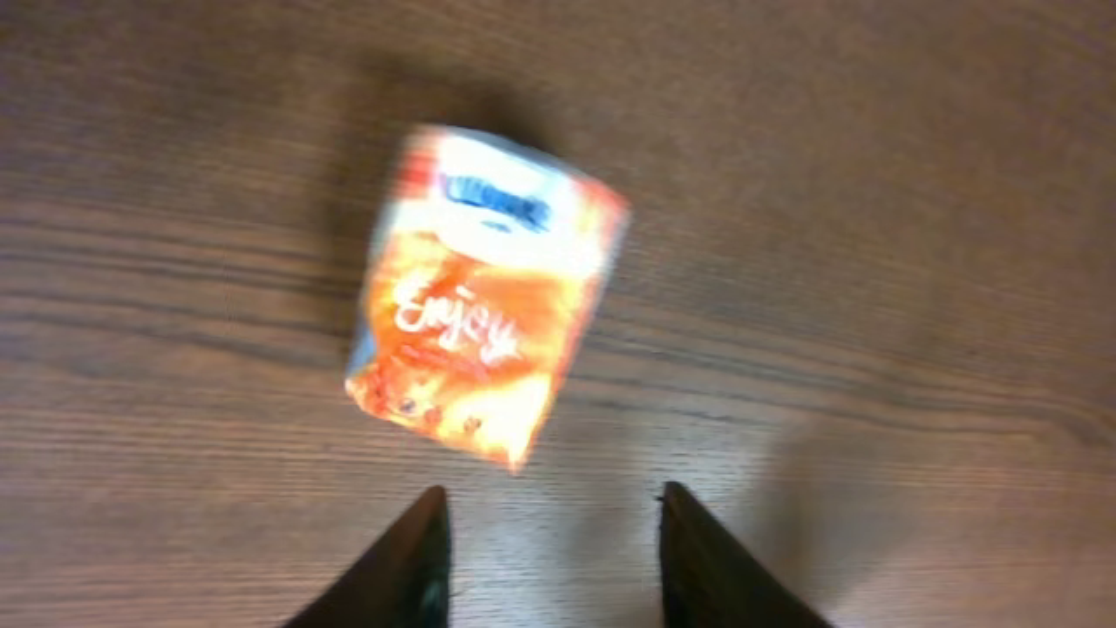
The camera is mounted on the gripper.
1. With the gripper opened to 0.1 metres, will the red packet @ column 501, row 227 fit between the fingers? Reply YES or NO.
YES
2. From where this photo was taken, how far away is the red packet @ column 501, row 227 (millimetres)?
142
